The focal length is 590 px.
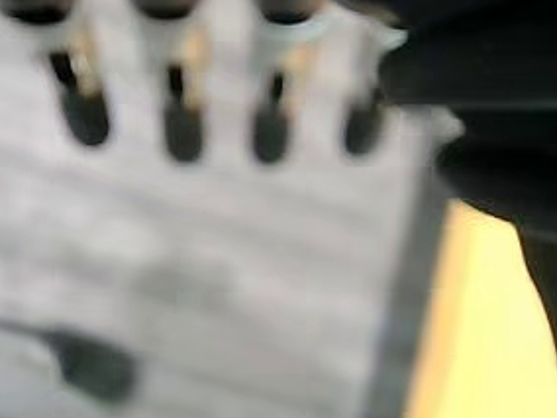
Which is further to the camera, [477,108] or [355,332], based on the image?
[355,332]

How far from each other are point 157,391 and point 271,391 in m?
0.121

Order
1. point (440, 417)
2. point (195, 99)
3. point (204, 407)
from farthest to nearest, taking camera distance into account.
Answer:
point (204, 407), point (440, 417), point (195, 99)

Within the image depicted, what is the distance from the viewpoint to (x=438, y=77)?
2.67 inches

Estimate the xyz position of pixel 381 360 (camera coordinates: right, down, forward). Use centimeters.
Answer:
(11.2, 16.5, 65.4)

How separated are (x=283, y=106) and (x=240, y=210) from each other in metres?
0.459

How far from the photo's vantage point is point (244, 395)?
1.959ft

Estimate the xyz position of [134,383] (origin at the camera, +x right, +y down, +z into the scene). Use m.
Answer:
(-0.141, 0.171, 0.557)

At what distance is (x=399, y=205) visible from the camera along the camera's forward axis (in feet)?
2.293

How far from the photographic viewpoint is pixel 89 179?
22.83 inches

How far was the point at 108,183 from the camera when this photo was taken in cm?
58.7

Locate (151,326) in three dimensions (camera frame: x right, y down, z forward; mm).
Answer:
(-126, 118, 578)

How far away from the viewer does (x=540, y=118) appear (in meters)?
0.067

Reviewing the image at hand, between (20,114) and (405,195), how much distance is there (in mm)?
423

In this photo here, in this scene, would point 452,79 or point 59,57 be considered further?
point 59,57

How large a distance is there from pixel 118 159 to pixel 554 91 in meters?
0.564

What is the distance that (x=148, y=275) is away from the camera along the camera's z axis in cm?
58.5

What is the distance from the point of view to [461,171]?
3.08 inches

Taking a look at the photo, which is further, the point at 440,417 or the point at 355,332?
the point at 355,332

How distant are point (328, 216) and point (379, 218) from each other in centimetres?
6.2

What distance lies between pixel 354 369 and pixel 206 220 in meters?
0.227

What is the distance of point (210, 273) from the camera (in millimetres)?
609

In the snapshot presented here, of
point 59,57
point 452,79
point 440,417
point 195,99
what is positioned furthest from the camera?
point 440,417
